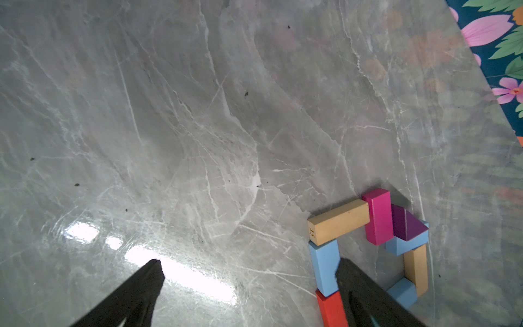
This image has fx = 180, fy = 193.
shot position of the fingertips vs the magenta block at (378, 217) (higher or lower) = lower
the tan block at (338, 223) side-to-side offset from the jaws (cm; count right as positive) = 9
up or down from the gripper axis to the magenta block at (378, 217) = down
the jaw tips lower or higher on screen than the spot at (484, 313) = higher
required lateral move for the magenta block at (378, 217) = right
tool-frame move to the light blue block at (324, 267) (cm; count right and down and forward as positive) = [8, 10, 7]
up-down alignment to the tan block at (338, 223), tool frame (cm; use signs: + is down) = 6
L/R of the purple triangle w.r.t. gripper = right
